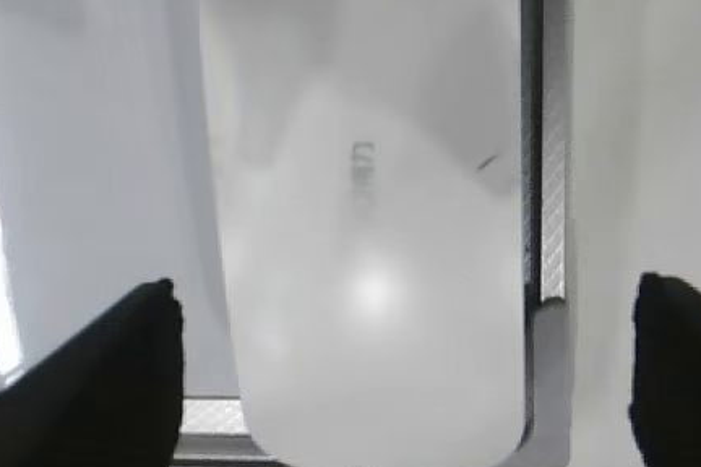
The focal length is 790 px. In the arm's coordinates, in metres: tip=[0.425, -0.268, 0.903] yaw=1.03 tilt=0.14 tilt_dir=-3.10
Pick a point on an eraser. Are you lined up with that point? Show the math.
Eraser: at (359, 143)
Spot straight below the gripper: (414, 234)
Error right in the picture ≈ -0.011 m
Error up in the picture ≈ 0.018 m
Picture right, in the arm's axes = (cos(yaw), sin(yaw)) = (cos(1.03), sin(1.03)) = (0.515, 0.857)
Picture up, in the arm's axes = (-sin(yaw), cos(yaw)) = (-0.857, 0.515)
Move = error right * picture right + error up * picture up = -0.011 * (0.515, 0.857) + 0.018 * (-0.857, 0.515) = (-0.021, 0.000) m
New position = tip + move = (0.425, -0.268) + (-0.021, 0.000) = (0.404, -0.268) m
Length of the move = sqrt((-0.021)^2 + 0.000^2) = 0.021 m
Lined up (within 0.02 m)? 0.021 >= 0.02, so no
